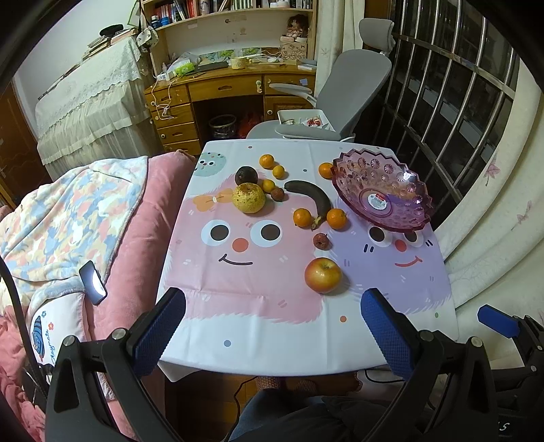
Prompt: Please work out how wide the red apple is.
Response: around 6.3 centimeters

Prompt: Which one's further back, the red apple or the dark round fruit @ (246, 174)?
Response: the dark round fruit

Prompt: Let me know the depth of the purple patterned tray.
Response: around 51.8 centimeters

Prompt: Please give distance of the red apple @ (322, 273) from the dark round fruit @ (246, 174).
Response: around 27.7 centimeters

